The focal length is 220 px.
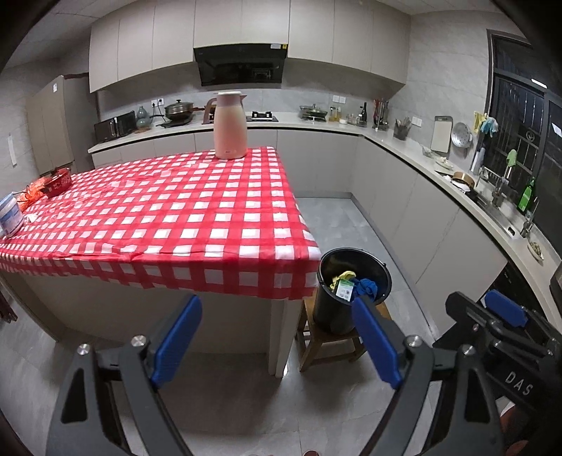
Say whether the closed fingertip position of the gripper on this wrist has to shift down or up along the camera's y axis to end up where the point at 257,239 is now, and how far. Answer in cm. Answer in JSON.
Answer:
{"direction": "up", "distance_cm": 3.3}

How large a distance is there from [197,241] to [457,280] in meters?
1.321

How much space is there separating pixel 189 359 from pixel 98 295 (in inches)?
23.11

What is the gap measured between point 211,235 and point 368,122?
2676mm

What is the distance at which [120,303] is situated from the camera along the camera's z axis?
2.277ft

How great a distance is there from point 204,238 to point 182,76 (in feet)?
7.947

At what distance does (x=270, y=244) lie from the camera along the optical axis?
396 mm

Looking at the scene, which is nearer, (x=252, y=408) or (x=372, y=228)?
(x=252, y=408)

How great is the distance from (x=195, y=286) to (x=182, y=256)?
6.5 cm

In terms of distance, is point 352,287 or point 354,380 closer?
point 352,287

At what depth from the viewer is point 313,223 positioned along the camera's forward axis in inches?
76.83

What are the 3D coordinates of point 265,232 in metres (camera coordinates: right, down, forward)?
(-0.017, -0.012, 0.426)

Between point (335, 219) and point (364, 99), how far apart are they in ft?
5.260

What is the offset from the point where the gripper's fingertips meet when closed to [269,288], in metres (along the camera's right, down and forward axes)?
(-0.008, 0.057, 0.262)

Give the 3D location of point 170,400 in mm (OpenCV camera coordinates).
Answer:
(-525, 820, 762)

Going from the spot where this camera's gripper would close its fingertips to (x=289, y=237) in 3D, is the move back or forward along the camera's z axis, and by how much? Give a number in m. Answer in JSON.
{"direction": "forward", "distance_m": 0.285}

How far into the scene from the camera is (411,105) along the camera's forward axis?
1.632 meters

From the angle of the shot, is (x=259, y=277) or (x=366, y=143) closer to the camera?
(x=259, y=277)

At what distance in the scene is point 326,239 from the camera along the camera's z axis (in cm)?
178.9

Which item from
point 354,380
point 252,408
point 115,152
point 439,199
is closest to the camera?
point 252,408

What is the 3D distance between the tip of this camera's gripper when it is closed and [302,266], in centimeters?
25.8

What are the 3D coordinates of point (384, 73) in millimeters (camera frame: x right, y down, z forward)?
(1179, -1769, 1551)

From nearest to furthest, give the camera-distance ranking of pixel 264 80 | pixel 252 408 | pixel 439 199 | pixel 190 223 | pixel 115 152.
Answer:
1. pixel 190 223
2. pixel 252 408
3. pixel 439 199
4. pixel 115 152
5. pixel 264 80

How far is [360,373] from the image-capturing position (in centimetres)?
92.7

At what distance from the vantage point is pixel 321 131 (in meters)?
1.851

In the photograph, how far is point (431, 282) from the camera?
3.662ft

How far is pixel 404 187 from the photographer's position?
53.59 inches
